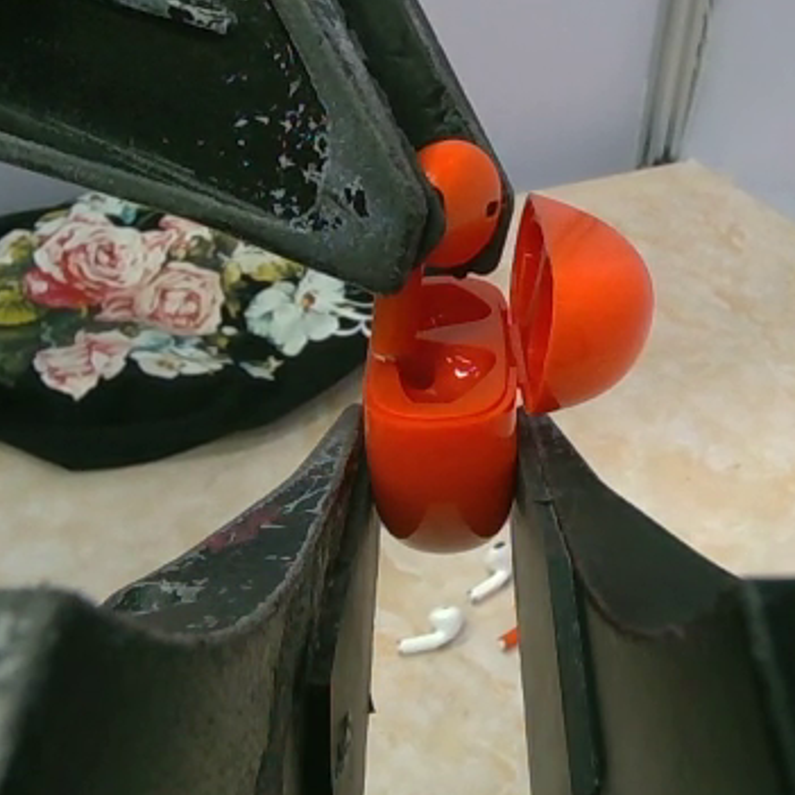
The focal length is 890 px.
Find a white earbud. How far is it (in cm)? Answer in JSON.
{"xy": [447, 621], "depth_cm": 39.6}
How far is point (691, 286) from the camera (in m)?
0.657
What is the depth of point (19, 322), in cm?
49.9
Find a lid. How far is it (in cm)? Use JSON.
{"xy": [583, 300], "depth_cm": 11.4}
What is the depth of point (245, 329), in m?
0.536
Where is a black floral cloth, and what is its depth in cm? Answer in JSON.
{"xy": [100, 331], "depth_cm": 50.6}
